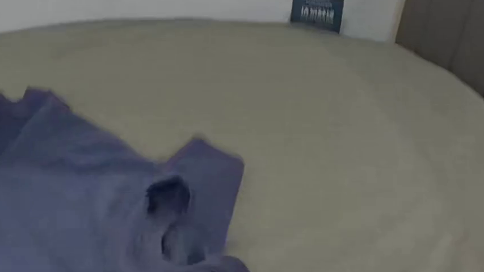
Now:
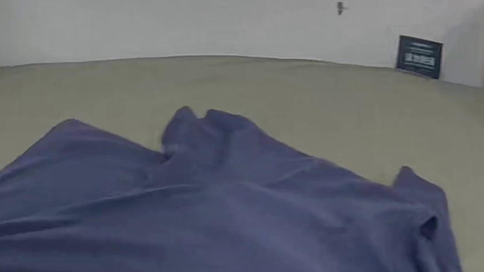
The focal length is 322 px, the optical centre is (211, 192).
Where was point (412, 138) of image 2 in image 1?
[249, 102]
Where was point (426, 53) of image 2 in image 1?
[324, 6]
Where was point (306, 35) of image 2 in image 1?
out of view
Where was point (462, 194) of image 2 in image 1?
[280, 168]
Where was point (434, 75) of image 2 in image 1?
[334, 29]
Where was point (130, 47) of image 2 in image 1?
[15, 20]
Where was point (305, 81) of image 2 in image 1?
[166, 43]
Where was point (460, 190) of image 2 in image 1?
[279, 163]
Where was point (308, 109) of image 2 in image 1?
[145, 76]
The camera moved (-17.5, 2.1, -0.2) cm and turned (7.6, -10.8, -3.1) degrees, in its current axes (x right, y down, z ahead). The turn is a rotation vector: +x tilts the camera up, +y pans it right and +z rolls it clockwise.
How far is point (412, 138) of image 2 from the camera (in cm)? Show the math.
Same point in image 1: (249, 102)
Lens distortion: too large to triangulate
Estimated depth: about 44.7 cm
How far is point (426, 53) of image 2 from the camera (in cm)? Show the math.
Same point in image 1: (324, 6)
Lens distortion: too large to triangulate
Estimated depth: about 89.4 cm
